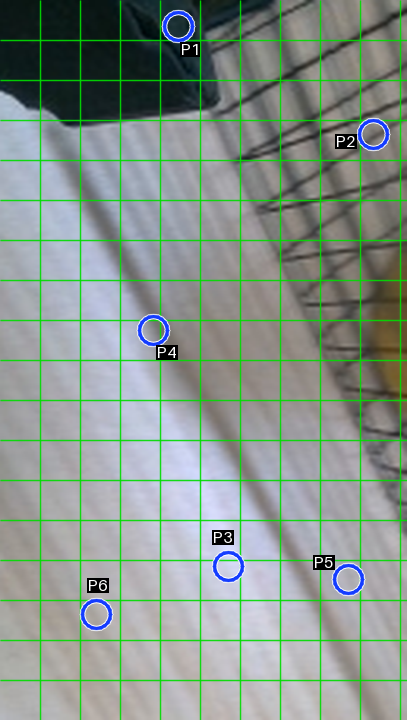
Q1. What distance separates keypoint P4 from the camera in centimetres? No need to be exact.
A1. 17

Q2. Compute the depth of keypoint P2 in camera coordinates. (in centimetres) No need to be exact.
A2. 19

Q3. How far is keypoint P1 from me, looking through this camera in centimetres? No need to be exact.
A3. 7

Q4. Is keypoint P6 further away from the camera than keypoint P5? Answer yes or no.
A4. No.

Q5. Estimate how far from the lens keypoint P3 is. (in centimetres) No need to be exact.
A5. 18

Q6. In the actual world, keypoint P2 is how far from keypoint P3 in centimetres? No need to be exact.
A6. 13

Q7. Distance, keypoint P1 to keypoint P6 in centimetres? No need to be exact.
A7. 13

